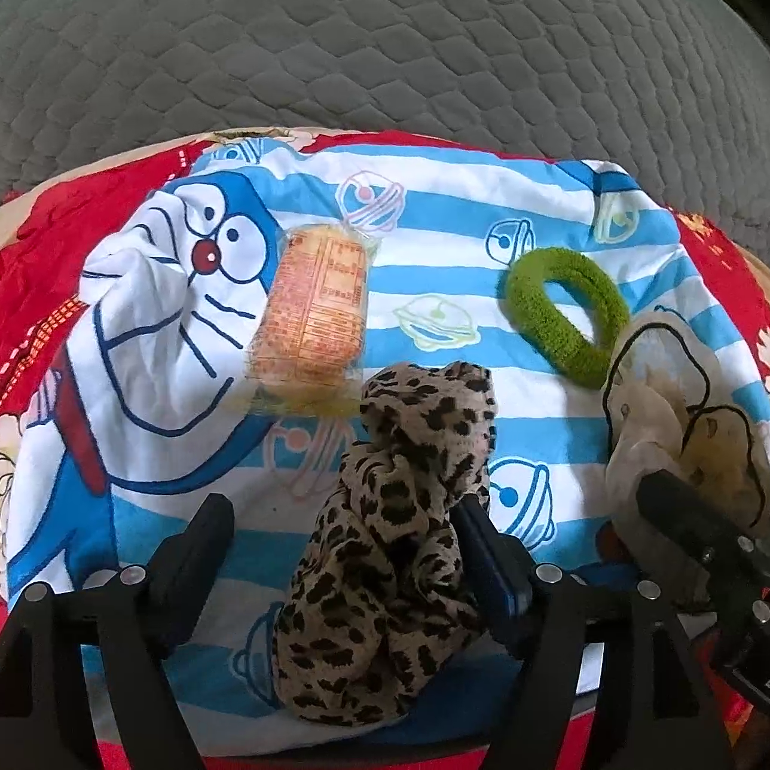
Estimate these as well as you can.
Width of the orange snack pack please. 4.0 centimetres.
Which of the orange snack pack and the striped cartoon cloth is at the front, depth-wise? The orange snack pack.
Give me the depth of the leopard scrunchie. 8.2 centimetres.
